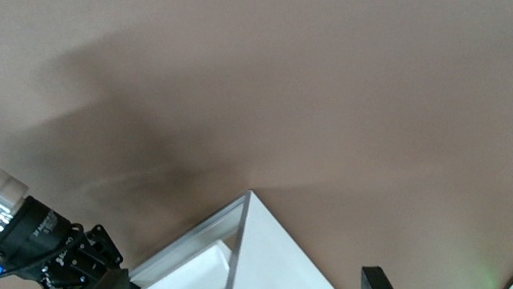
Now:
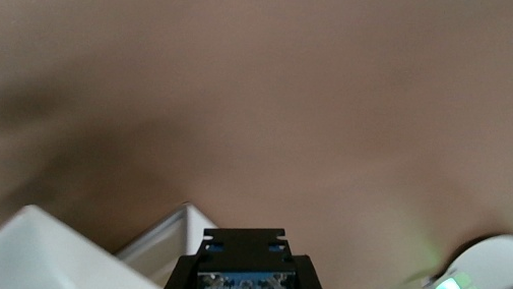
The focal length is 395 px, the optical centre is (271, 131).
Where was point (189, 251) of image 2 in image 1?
[246, 223]
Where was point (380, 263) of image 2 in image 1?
[432, 277]
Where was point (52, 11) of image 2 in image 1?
[163, 28]
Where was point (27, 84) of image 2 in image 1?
[140, 82]
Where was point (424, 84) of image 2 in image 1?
[467, 96]
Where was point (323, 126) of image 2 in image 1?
[371, 130]
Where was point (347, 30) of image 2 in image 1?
[391, 44]
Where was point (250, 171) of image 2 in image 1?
[306, 167]
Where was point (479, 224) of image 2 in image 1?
out of view
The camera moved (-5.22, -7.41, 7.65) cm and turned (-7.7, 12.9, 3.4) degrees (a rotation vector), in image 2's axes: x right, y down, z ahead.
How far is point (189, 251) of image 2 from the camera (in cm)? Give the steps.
Match in image 1: (246, 223)
Lens distortion: small
Without the rotation = (246, 223) rotated by (7.7, -12.9, -3.4) degrees = (160, 175)
Shift in y = 175 - 251 = -76 px
Pixels from centre = 175 - 131 = 44 px
Depth = (focal length * move down - pixels from centre * move ahead) / shift = (395 * (-7.41) - 44 * 7.65) / (-76) = (-2926.95 - 336.6) / (-76) = -3263.55 / (-76) = 42.9 cm
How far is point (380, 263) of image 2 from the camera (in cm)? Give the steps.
Match in image 1: (432, 277)
Lens distortion: small
Without the rotation = (432, 277) rotated by (7.7, -12.9, -3.4) degrees = (338, 206)
Shift in y = 206 - 263 = -57 px
Pixels from centre = 206 - 131 = 75 px
Depth = (focal length * move down - pixels from centre * move ahead) / shift = (395 * (-7.41) - 75 * 7.65) / (-57) = (-2926.95 - 573.75) / (-57) = -3500.7 / (-57) = 61.4 cm
